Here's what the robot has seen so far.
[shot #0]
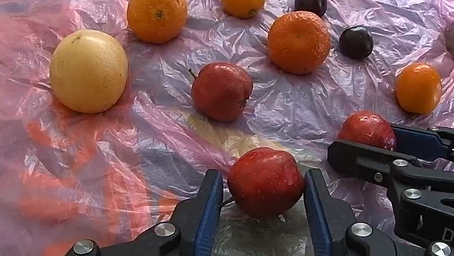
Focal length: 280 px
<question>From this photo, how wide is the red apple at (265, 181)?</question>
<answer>3.0 cm wide.</answer>
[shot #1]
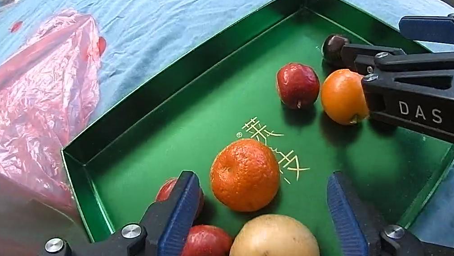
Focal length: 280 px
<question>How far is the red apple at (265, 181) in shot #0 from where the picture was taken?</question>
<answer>About 10.7 cm.</answer>
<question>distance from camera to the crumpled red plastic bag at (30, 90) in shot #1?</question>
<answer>Roughly 28.1 cm from the viewpoint.</answer>
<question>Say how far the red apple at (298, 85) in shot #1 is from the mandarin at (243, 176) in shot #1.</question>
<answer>approx 8.1 cm</answer>
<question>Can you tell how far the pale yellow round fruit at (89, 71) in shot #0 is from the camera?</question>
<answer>The depth is 12.8 cm.</answer>
